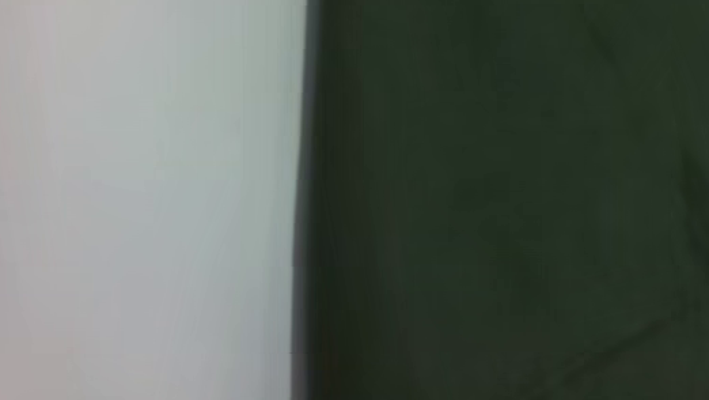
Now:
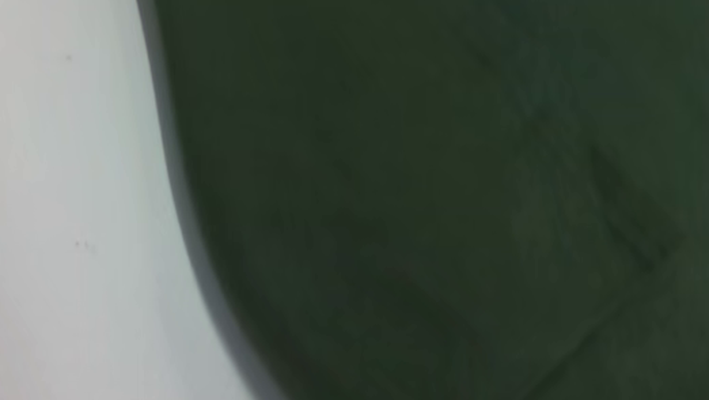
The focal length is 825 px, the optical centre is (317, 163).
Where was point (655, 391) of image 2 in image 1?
[701, 393]
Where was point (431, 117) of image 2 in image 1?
[544, 88]
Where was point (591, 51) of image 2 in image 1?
[698, 64]
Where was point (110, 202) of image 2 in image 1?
[252, 91]
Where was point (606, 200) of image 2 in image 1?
[688, 206]
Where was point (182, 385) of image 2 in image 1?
[288, 273]
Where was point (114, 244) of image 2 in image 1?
[250, 130]
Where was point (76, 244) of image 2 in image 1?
[218, 122]
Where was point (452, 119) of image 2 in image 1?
[563, 94]
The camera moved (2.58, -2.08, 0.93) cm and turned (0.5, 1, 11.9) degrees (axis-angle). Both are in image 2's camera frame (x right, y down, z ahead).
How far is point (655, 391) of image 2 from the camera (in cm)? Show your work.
In image 1: (701, 393)
Lens distortion: small
Corrected for the turn = (701, 393) rotated by (-0.5, -1, -11.9) degrees = (724, 317)
Disparity in y = 317 − 391 = -74 px
Pixels from centre = 317 − 163 = 154 px
Depth = (focal length × move down − pixels from centre × move ahead) / disparity = (825 × (-2.08) − 154 × 0.93) / (-74) = (-1716 − 143.22) / (-74) = -1859.22 / (-74) = 25.1 cm
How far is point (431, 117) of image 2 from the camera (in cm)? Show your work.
In image 1: (544, 88)
Lens distortion: small
Corrected for the turn = (544, 88) rotated by (-0.5, -1, -11.9) degrees = (509, 52)
Disparity in x = 509 − 431 = 78 px
Pixels from centre = 509 − 317 = 192 px
Depth = (focal length × move right − pixels from centre × move ahead) / disparity = (825 × 2.58 − 192 × 0.93) / 78 = (2128.5 − 178.56) / 78 = 1949.94 / 78 = 25.0 cm
